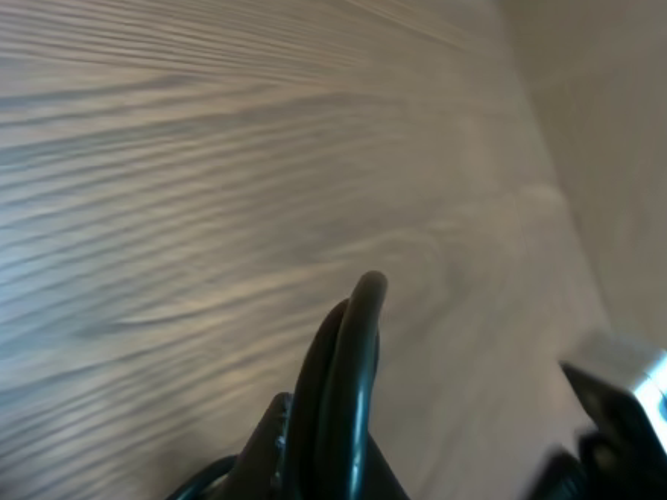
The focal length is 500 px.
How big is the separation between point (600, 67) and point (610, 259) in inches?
12.71

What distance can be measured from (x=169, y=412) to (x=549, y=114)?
85.6 cm

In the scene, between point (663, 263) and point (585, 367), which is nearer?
point (585, 367)

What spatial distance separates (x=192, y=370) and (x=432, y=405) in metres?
0.212

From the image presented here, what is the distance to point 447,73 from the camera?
58.7cm

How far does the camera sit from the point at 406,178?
17.26 inches

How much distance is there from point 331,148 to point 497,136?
0.382m

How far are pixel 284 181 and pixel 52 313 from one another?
0.533ft

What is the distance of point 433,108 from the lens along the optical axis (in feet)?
1.731

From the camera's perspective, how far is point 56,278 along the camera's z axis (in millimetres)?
194

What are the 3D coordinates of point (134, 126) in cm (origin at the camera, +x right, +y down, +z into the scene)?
(-9.8, -6.1, 24.0)

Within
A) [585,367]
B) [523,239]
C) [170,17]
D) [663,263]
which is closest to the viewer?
[585,367]

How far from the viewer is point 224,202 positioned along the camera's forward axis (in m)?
0.271

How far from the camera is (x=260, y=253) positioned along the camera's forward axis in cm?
28.3

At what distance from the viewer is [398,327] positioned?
369 mm

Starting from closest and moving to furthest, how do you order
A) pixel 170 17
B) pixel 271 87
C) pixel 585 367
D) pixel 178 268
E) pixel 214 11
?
pixel 585 367
pixel 178 268
pixel 170 17
pixel 214 11
pixel 271 87

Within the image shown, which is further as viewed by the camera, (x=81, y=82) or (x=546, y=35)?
(x=546, y=35)

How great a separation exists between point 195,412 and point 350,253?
0.160 meters

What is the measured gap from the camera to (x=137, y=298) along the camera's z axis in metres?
0.218

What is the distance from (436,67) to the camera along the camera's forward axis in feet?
1.862

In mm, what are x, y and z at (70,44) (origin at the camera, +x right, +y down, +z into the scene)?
(-123, -96, 224)

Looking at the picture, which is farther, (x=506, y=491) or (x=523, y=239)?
(x=523, y=239)

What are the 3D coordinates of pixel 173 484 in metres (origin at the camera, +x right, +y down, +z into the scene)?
(-0.068, 0.100, 0.209)
